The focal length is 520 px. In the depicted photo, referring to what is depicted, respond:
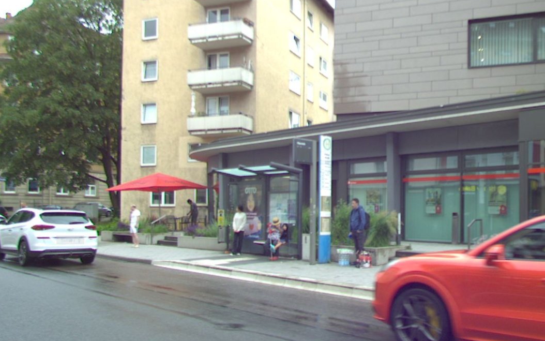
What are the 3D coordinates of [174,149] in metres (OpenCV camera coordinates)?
(-6.13, -1.24, 34.23)

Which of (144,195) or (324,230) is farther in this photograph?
(144,195)

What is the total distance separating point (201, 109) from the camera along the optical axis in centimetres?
3362

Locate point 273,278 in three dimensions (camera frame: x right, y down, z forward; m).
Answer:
(0.05, 2.40, 11.79)

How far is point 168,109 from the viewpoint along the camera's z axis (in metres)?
34.7

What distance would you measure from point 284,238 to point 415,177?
5.63m

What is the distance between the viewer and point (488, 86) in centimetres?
1808

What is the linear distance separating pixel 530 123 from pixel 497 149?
1952mm

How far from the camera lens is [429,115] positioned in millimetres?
15991

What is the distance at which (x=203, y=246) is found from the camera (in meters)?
19.4

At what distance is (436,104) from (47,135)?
27.5 meters

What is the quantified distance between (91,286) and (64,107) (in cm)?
2473

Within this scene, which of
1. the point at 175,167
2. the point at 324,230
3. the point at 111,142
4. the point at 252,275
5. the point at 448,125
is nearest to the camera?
the point at 252,275

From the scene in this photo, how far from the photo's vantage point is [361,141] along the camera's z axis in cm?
1937

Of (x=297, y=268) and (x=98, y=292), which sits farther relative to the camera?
(x=98, y=292)

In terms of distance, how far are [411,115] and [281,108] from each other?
19.3m

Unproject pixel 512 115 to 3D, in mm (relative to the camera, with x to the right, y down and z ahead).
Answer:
(7060, -1598, 14549)

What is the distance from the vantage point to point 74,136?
3576 centimetres

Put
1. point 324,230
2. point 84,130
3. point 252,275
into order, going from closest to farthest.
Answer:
point 252,275, point 324,230, point 84,130

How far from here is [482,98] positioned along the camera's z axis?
59.4 feet

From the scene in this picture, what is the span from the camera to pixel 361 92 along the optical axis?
20.2 m

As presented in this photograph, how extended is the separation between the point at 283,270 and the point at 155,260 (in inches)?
207

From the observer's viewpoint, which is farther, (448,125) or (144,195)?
(144,195)
